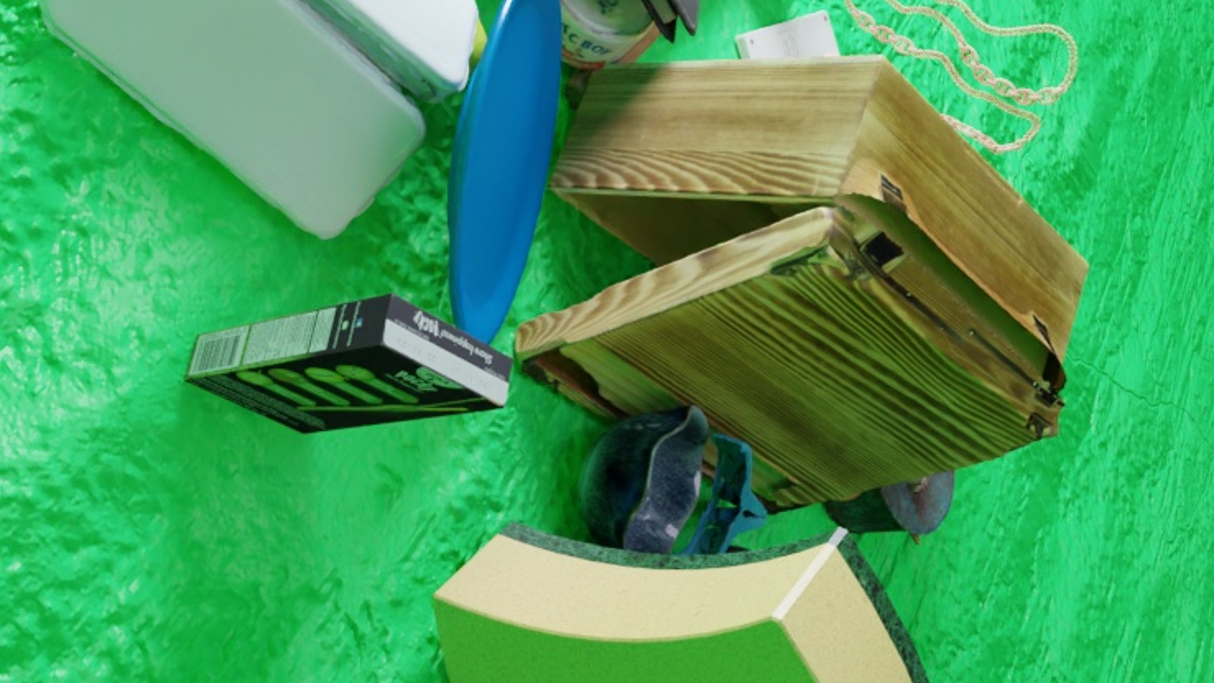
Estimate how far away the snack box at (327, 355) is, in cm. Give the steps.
Edges: (192, 384), (490, 346)
True span ≈ 14.5 cm
Span in pixels = √((490 − 192)² + (384 − 346)²) = 300 px
Focal length ≈ 1510 px
Depth = focal length × true span / span in pixels = 1510 × 14.5 / 300 = 73.0 cm
